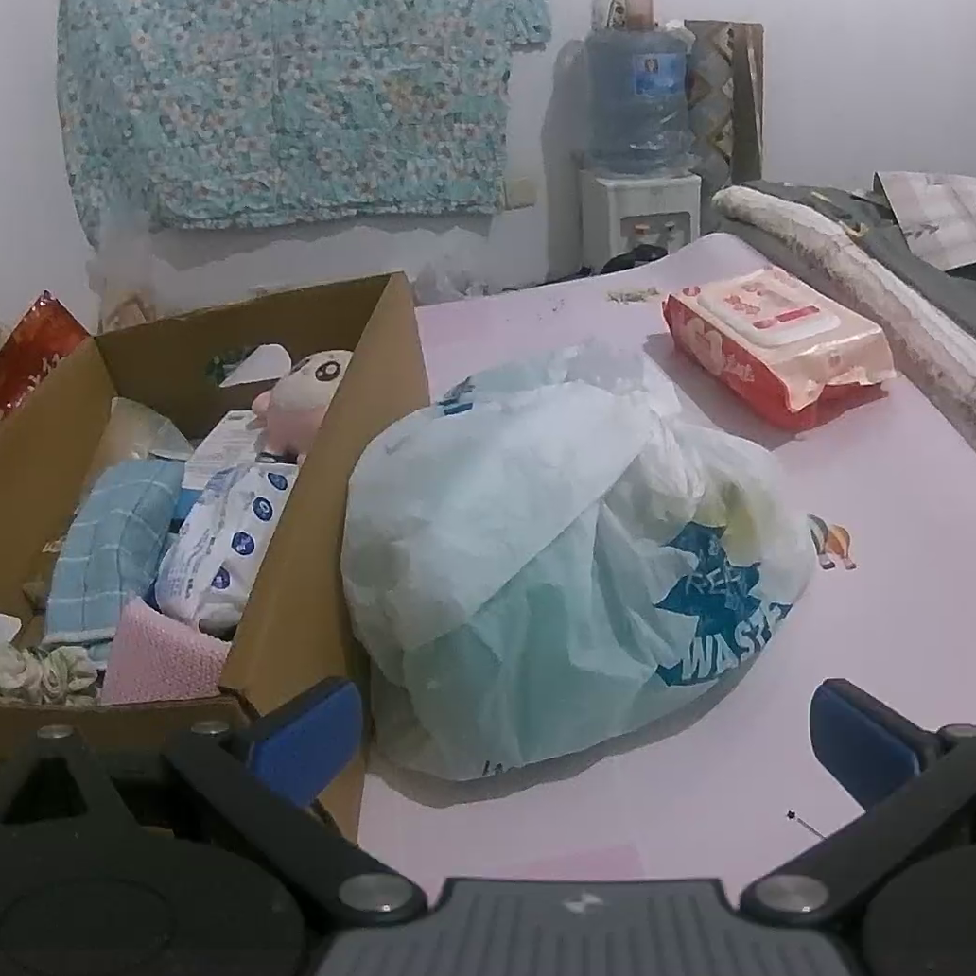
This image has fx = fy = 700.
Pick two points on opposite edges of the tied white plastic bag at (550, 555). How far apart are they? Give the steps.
Physical size ≈ 19.8 cm
Endpoints: (348, 612), (783, 490)
Size in the image = √((783 - 348)² + (612 - 490)²) = 452 px
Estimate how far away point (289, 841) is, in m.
0.063
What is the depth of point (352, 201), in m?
1.638
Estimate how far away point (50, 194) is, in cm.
127.4
